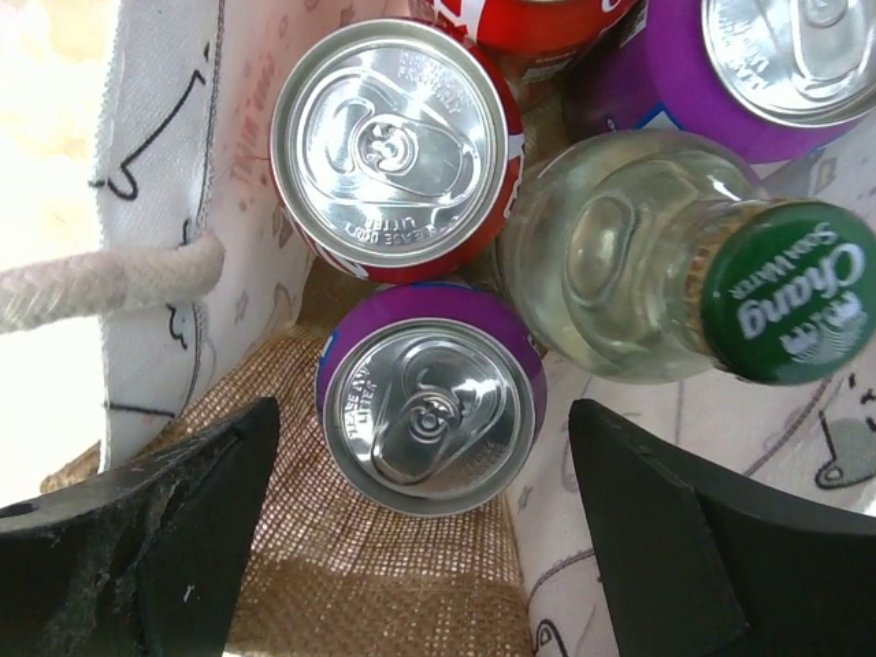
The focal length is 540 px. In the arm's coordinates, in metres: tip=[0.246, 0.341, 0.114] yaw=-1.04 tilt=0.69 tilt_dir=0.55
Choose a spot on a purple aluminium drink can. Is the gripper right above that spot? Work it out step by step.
Purple aluminium drink can: at (433, 389)
Going straight down, the gripper lands at: (424, 405)
Gap right in the image ≈ 0.003 m
Gap up in the image ≈ 0.009 m
Image right, in the arm's axes = (cos(yaw), sin(yaw)) = (cos(-1.04), sin(-1.04)) = (0.506, -0.862)
Image up, in the arm's axes = (-sin(yaw), cos(yaw)) = (0.862, 0.506)
Move = gap right · image right + gap up · image up = 0.003 · (0.506, -0.862) + 0.009 · (0.862, 0.506) = (0.009, 0.002) m
New position = tip + move = (0.246, 0.341) + (0.009, 0.002) = (0.255, 0.343) m
Distance to move = √(0.009² + 0.002²) = 0.009 m
Lined up (within 0.02 m)? 0.009 < 0.02, so yes
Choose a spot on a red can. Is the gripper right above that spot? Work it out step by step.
Red can: at (397, 129)
Going straight down, the gripper lands at: (424, 405)
Gap right in the image ≈ -0.006 m
Gap up in the image ≈ 0.069 m
Image right, in the arm's axes = (cos(yaw), sin(yaw)) = (cos(-1.04), sin(-1.04)) = (0.506, -0.862)
Image up, in the arm's axes = (-sin(yaw), cos(yaw)) = (0.862, 0.506)
Move = gap right · image right + gap up · image up = -0.006 · (0.506, -0.862) + 0.069 · (0.862, 0.506) = (0.056, 0.040) m
New position = tip + move = (0.246, 0.341) + (0.056, 0.040) = (0.302, 0.381) m
Distance to move = √(0.056² + 0.040²) = 0.069 m
Lined up (within 0.02 m)? 0.069 ≥ 0.02, so no
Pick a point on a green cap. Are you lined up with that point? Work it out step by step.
Green cap: at (789, 286)
Going straight down, the gripper lands at: (424, 405)
Gap right in the image ≈ 0.052 m
Gap up in the image ≈ 0.040 m
Image right, in the arm's axes = (cos(yaw), sin(yaw)) = (cos(-1.04), sin(-1.04)) = (0.506, -0.862)
Image up, in the arm's axes = (-sin(yaw), cos(yaw)) = (0.862, 0.506)
Move = gap right · image right + gap up · image up = 0.052 · (0.506, -0.862) + 0.040 · (0.862, 0.506) = (0.061, -0.025) m
New position = tip + move = (0.246, 0.341) + (0.061, -0.025) = (0.307, 0.316) m
Distance to move = √(0.061² + (-0.025)²) = 0.066 m
Lined up (within 0.02 m)? 0.066 ≥ 0.02, so no
